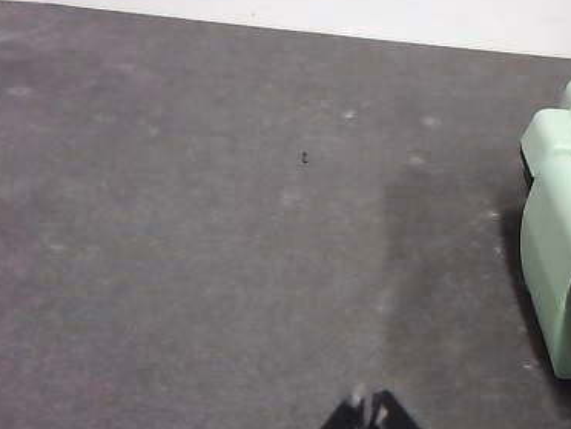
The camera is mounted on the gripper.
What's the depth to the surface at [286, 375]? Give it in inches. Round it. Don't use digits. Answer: Eleven inches.
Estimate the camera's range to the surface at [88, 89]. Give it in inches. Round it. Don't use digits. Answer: Twenty-one inches.
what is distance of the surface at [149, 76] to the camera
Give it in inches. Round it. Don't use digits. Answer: Twenty-two inches.
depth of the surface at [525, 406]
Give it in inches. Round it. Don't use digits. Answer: Eleven inches.
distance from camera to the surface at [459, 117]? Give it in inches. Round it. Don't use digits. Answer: Twenty-one inches.
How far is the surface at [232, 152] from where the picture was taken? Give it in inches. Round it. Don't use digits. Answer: Eighteen inches.
